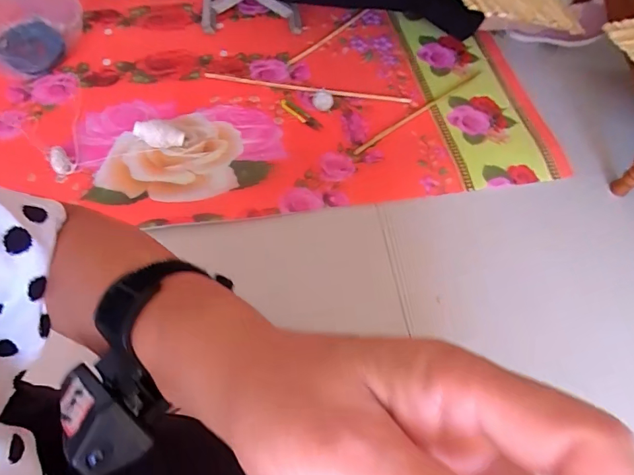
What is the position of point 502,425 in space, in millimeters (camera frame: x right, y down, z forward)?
(47, 48, 108)

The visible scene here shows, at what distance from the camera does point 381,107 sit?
1.086 m

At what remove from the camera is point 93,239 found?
26.3cm

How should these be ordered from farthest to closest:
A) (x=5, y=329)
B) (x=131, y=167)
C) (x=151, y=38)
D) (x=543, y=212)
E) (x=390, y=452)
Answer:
(x=151, y=38)
(x=543, y=212)
(x=131, y=167)
(x=5, y=329)
(x=390, y=452)

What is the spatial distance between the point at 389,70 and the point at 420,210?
43.6 centimetres

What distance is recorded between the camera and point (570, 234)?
40.67 inches

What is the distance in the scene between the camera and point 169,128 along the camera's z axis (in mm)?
924

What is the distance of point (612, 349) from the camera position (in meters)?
1.038

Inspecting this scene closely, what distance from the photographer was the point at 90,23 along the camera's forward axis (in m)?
1.067

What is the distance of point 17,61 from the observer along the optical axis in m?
0.955

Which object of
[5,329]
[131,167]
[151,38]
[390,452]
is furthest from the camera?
[151,38]

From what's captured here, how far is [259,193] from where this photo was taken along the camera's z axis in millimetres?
898

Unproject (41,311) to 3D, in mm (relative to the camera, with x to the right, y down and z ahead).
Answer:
(-171, 46, 254)

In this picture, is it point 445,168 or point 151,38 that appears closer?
point 445,168

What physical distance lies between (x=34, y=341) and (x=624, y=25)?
116.4cm

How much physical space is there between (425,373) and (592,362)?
115.8 centimetres

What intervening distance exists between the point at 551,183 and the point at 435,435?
1.038 metres

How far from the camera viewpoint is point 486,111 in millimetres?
1094

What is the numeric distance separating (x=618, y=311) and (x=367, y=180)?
0.688 metres

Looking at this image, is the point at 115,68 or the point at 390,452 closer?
the point at 390,452

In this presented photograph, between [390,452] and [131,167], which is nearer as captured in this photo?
[390,452]

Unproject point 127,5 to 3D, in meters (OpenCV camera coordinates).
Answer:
(-0.516, -0.632, 1.122)

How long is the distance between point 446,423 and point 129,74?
3.557 ft
